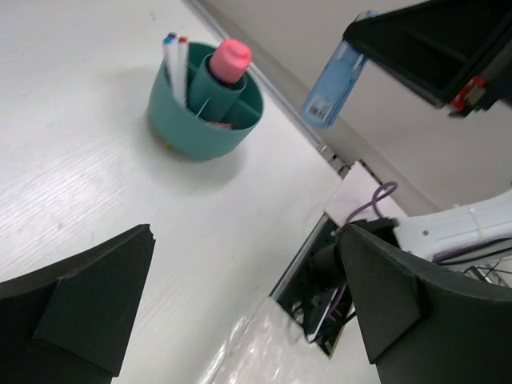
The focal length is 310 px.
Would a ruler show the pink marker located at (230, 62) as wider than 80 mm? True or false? false
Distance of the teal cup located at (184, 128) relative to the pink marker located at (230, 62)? Somewhere around 97 mm.
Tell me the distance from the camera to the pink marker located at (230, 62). 366 mm.
